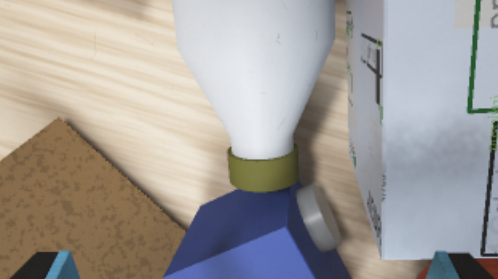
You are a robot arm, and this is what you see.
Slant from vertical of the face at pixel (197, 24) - 57°
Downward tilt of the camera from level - 71°
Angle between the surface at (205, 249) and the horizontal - 90°
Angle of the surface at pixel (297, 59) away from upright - 47°
